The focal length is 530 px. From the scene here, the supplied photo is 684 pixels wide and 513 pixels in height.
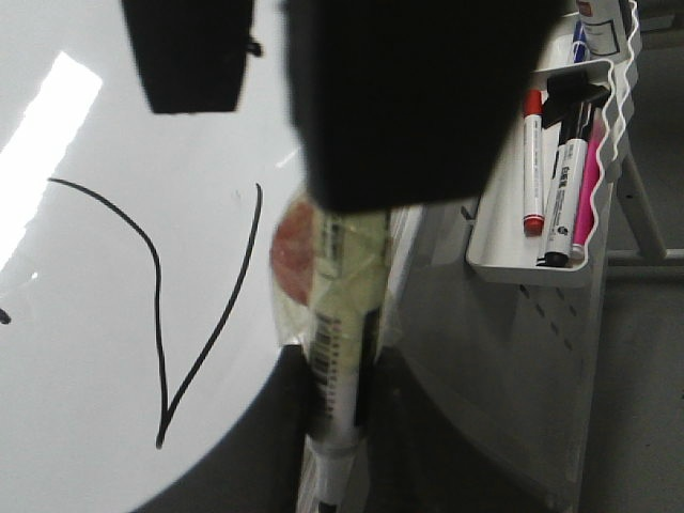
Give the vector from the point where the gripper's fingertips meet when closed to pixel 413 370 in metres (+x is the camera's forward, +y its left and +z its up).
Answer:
(0.219, -0.045, -0.053)

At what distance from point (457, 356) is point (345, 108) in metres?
0.356

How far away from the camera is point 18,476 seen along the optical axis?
19.5 cm

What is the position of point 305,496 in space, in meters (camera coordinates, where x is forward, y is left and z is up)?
(0.125, 0.009, -0.061)

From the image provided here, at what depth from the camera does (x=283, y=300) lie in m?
0.113

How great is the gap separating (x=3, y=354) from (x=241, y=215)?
0.109 meters

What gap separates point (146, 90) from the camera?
0.118 meters

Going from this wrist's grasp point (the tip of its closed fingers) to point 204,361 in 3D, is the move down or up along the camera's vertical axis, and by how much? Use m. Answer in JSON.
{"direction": "down", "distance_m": 0.020}

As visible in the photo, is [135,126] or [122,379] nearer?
[122,379]

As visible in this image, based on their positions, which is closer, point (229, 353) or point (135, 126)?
point (229, 353)

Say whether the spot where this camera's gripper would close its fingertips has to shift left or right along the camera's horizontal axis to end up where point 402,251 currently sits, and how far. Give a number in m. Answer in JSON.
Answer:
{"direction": "right", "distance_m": 0.029}

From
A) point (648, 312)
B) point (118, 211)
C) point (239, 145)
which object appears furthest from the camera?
point (648, 312)

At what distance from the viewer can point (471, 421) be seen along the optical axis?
1.283ft

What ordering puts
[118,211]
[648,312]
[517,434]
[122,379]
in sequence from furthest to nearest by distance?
[648,312], [517,434], [118,211], [122,379]

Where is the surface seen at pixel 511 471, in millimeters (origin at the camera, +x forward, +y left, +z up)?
(450, -143, -200)

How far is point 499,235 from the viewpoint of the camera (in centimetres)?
41.4

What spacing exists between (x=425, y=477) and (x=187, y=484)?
30 millimetres

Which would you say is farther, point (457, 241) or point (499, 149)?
point (457, 241)

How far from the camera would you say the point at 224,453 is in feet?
0.237

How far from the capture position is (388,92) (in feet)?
0.172

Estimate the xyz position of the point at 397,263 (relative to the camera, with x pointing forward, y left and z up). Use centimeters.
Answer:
(24.8, -2.6, -1.3)

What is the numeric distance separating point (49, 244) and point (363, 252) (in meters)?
0.187

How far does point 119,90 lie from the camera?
25.7 cm

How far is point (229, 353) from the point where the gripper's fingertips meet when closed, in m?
0.120

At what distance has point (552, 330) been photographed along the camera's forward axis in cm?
53.3

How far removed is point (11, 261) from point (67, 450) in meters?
0.080

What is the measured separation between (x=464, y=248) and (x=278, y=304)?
0.997 ft
